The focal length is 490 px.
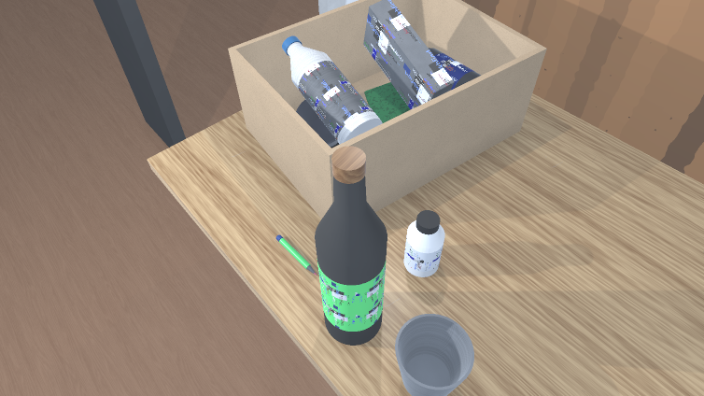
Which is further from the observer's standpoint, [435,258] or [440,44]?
[440,44]

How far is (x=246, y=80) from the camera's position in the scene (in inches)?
30.19

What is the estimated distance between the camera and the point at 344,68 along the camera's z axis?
937 millimetres

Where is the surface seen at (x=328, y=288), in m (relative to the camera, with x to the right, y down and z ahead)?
(-0.026, 0.099, 0.539)

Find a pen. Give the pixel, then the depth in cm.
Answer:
(295, 254), 70.8 cm

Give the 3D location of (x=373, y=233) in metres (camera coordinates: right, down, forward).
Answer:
(0.021, 0.035, 0.481)

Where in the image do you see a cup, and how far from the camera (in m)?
(433, 356), 0.614 m

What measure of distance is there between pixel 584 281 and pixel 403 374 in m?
0.314

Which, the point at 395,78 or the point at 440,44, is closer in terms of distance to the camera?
the point at 395,78

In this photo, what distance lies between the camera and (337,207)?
0.459 meters

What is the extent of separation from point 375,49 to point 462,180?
10.26 inches

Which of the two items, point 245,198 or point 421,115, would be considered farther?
point 245,198

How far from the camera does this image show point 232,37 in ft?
8.670

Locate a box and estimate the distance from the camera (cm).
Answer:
(403, 55), 72.7 cm

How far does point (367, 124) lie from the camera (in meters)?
0.688

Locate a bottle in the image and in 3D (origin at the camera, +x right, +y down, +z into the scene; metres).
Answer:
(424, 245), at (0.094, 0.061, 0.637)

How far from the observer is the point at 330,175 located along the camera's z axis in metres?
0.638

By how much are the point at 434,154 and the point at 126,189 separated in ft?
5.136

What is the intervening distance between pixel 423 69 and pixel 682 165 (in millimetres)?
691

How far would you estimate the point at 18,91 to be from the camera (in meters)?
2.366

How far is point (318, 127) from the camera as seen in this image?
85.3 centimetres
